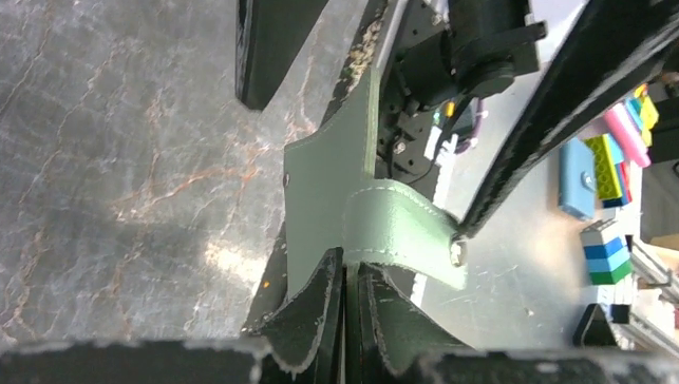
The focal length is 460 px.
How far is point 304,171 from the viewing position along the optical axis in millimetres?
184

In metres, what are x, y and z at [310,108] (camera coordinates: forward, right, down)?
(0.401, -0.024, -0.073)

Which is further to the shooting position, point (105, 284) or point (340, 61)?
point (340, 61)

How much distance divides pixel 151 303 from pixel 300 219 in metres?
0.170

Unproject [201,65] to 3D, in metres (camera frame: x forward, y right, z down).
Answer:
(0.347, -0.103, -0.094)

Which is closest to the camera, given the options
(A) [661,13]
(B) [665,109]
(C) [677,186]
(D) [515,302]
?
(A) [661,13]

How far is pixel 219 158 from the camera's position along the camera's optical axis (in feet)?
1.126

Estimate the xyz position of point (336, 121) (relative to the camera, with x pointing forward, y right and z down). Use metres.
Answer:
(0.164, -0.001, -0.025)

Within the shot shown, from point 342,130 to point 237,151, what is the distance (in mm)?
210

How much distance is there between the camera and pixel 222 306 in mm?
326

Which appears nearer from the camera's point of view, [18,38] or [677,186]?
[18,38]

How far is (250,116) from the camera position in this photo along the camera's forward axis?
1.197ft

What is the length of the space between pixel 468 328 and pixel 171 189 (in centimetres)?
32.3

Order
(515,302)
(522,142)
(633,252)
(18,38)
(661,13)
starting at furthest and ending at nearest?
(633,252), (515,302), (18,38), (522,142), (661,13)

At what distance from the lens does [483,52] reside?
1.176 feet

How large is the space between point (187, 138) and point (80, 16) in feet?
0.331

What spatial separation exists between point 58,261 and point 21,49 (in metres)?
0.130

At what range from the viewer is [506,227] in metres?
0.537

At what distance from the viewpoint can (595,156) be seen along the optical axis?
25.89 inches

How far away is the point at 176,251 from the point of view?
12.36 inches

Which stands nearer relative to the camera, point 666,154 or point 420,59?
point 420,59

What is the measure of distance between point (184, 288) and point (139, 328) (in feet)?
0.120

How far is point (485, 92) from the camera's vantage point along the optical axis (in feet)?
1.283
